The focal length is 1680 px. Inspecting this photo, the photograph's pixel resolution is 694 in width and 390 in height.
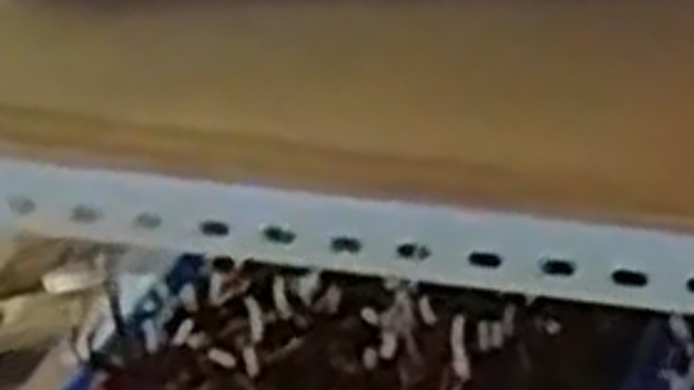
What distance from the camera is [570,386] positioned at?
2.358 ft

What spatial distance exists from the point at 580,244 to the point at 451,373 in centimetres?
16.1

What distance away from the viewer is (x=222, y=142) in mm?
623

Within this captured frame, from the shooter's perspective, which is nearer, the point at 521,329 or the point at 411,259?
the point at 411,259

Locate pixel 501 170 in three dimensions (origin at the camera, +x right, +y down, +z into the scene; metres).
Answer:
(0.054, -0.009, 0.590)

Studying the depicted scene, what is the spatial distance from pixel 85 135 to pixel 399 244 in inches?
5.26

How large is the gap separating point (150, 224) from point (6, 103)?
2.88 inches

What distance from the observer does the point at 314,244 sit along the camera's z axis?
23.60 inches

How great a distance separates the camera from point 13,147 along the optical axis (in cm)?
62.8

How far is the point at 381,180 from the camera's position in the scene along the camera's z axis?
1.950 ft

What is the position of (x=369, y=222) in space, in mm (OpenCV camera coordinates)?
(8, 9, 584)

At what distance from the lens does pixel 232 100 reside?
0.653 meters

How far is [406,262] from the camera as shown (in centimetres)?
58.9

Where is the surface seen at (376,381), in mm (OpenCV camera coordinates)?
(13, 82, 750)

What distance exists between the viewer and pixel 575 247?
568mm

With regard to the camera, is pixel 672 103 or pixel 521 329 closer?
pixel 672 103

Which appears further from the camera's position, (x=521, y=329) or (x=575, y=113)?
(x=521, y=329)

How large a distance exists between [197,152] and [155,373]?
0.540ft

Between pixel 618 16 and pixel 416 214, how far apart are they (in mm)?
132

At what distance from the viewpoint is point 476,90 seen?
631 millimetres

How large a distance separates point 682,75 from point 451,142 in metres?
0.089
